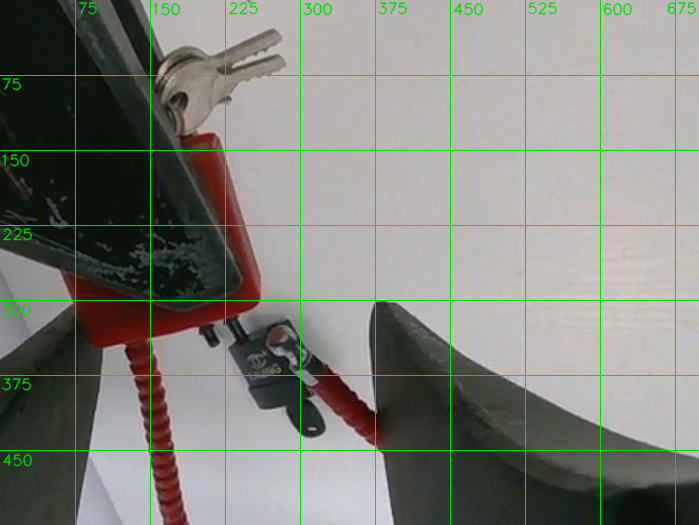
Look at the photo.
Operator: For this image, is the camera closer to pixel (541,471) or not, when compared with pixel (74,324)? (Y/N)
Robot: Y
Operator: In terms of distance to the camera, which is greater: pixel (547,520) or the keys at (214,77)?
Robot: keys at (214,77)
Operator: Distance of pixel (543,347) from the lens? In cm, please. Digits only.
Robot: 37.7
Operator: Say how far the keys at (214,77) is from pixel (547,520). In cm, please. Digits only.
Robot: 8.6
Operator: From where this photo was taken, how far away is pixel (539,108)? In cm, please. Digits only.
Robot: 32.1
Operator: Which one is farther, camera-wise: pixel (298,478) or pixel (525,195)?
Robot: pixel (298,478)
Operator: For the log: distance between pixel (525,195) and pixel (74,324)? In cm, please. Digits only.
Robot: 26.0
